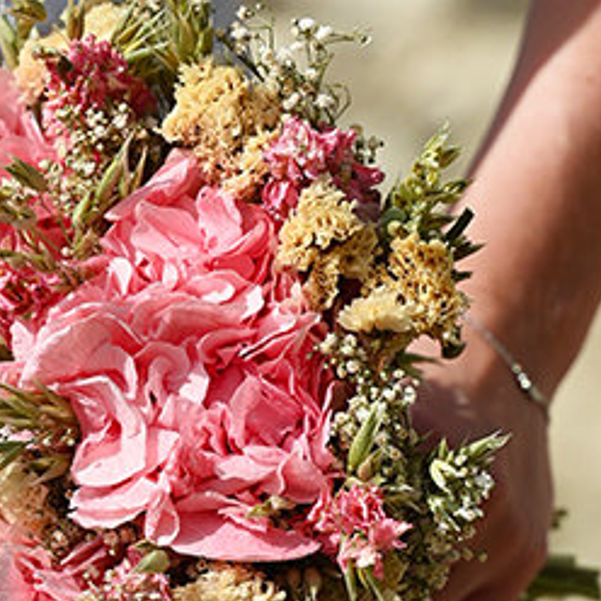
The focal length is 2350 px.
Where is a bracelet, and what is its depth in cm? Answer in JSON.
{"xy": [514, 369], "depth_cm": 74.0}
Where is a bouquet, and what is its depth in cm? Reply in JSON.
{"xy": [69, 437], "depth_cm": 60.5}
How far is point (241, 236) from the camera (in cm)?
61.0
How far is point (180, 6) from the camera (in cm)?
62.9
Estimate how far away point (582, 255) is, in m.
0.769
